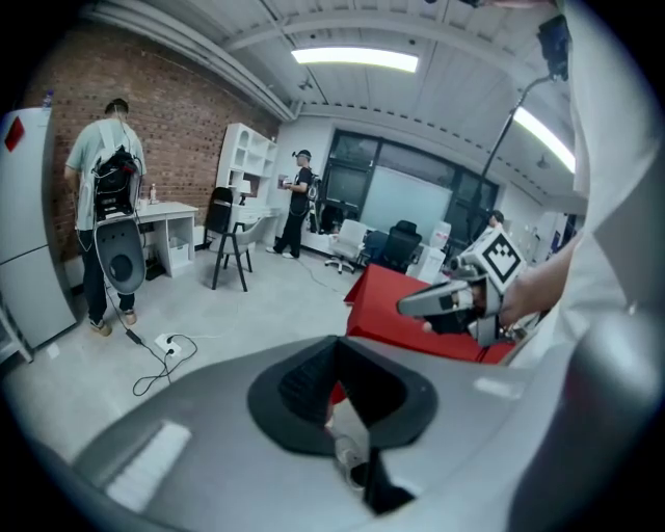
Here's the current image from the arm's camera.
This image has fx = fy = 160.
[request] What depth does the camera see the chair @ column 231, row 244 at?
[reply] Looks like 1.371 m.
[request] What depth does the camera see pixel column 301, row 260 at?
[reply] Looks like 2.729 m.
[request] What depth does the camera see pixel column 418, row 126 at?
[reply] Looks like 2.068 m.
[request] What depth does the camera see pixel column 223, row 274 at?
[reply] Looks like 1.655 m.
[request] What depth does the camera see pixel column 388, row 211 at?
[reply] Looks like 2.990 m.
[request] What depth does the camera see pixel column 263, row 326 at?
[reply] Looks like 1.195 m.
